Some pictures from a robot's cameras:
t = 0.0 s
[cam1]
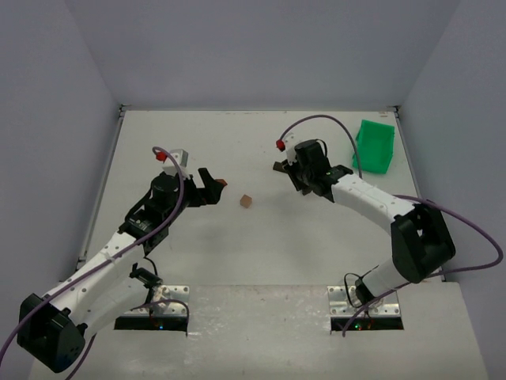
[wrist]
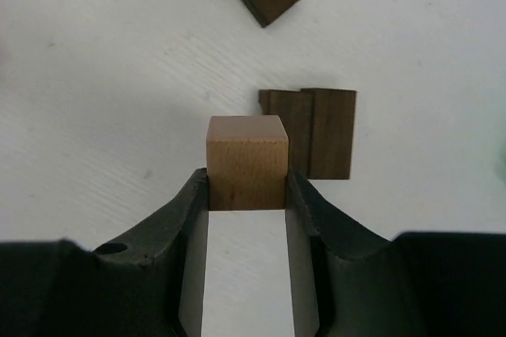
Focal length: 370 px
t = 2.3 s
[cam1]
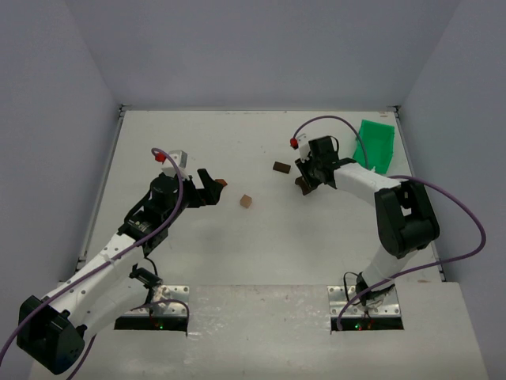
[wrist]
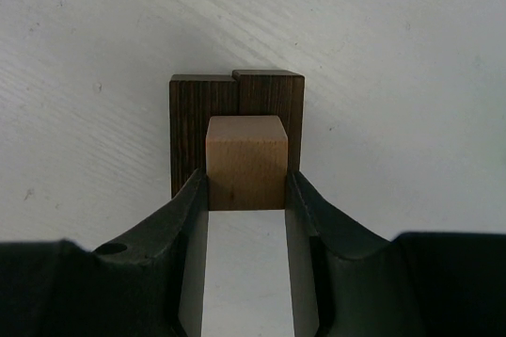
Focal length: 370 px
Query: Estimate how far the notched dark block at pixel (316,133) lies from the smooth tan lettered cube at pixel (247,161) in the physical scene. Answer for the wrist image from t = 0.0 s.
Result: about 4.4in
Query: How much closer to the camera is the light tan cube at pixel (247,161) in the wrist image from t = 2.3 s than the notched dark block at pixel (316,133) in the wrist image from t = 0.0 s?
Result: 4.0in
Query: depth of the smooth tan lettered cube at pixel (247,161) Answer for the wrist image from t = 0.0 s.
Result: about 5.2in
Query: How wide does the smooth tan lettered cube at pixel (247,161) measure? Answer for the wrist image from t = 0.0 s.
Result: about 1.1in
